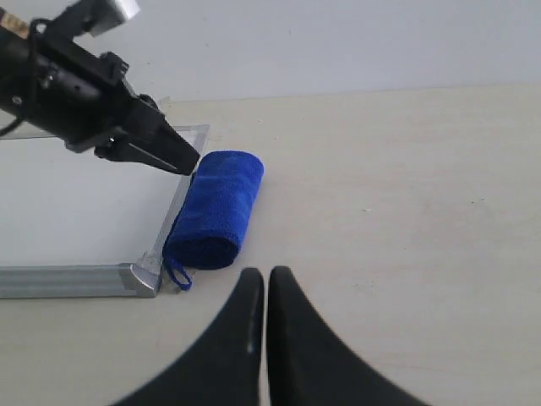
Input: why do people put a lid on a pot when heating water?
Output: A lid traps heat, so the water boils faster and uses less energy.
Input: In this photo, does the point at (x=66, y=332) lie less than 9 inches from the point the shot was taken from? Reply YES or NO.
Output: NO.
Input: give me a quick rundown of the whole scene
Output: A pale wood-look table has a white panel with a grey metal frame at the left, and a soft-looking blue cylinder-like object by its corner. A black robot gripper reaches in from the upper left, and dark gripper fingers show at the bottom. The right side of the table is empty.
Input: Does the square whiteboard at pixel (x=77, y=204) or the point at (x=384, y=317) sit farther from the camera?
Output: The square whiteboard at pixel (x=77, y=204) is further.
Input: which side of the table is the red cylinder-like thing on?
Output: The cylinder-like thing is blue, not red, and it's left of center.
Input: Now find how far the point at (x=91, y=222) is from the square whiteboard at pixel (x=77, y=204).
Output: ~1.7 inches
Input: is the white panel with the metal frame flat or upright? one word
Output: Flat
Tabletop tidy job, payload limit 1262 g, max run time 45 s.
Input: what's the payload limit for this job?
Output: 1262 g
